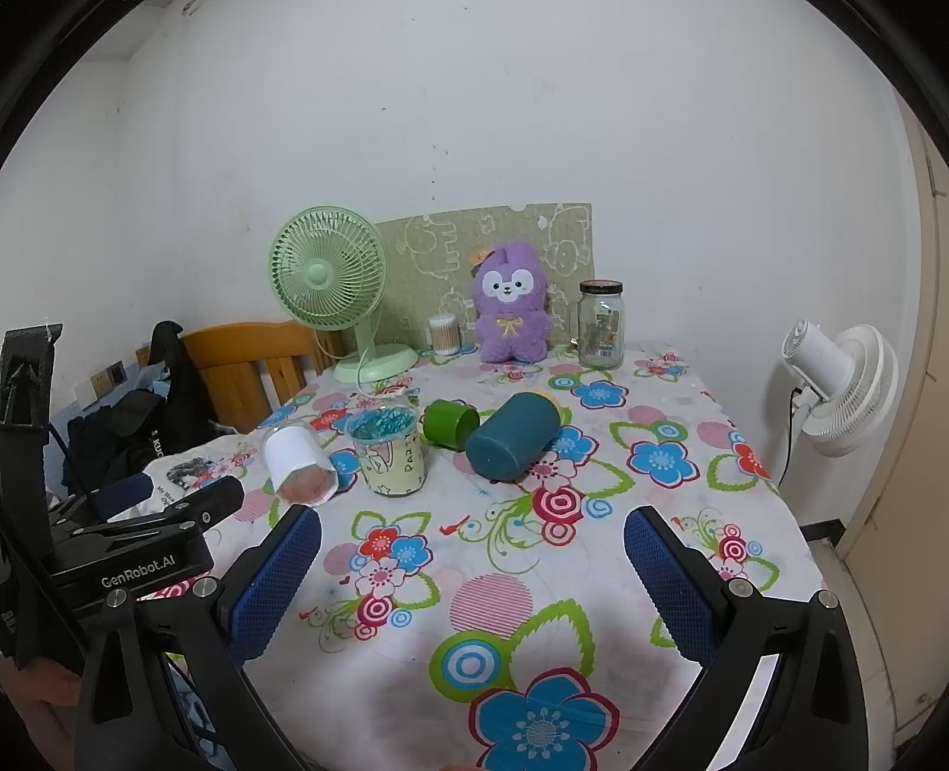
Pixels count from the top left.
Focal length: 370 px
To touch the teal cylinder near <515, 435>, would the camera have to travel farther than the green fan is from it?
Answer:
No
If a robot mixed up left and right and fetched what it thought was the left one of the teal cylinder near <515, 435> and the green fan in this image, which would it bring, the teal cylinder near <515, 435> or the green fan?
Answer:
The teal cylinder
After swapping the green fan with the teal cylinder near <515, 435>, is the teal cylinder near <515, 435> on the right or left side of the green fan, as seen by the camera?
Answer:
Left
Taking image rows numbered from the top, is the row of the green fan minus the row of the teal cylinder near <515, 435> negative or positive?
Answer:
Negative
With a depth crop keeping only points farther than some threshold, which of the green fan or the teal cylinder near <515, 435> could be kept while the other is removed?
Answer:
The green fan
